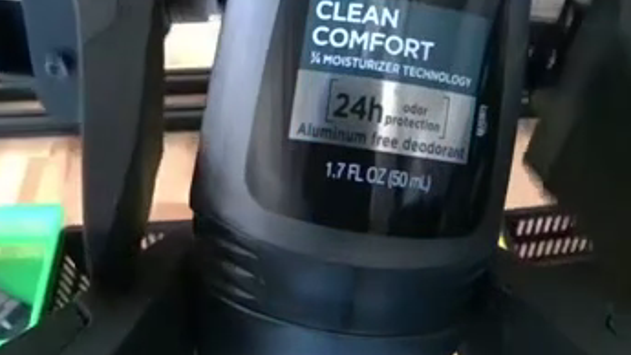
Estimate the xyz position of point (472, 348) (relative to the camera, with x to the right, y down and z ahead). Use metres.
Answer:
(0.024, 0.027, 0.096)

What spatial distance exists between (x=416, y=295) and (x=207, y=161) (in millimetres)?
36

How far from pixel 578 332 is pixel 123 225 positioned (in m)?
0.06

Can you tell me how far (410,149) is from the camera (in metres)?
0.08

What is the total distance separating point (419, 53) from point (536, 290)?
3.6cm

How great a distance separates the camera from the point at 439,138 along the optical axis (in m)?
0.08

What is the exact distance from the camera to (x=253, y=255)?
8.6 centimetres

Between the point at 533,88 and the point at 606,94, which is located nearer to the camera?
the point at 606,94

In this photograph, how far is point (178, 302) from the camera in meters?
0.09

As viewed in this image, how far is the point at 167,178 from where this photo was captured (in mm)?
527

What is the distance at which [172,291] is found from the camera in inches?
3.26

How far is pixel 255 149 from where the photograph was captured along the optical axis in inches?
3.32

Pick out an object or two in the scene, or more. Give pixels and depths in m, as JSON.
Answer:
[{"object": "dark roll-on deodorant", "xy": [366, 105], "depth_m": 0.081}]

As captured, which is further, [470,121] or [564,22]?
[564,22]

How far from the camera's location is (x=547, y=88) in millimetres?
148

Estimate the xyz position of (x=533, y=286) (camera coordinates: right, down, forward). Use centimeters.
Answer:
(3.0, 1.5, 8.5)

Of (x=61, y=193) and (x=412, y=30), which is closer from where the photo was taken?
(x=412, y=30)

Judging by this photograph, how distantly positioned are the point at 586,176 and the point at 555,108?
26mm
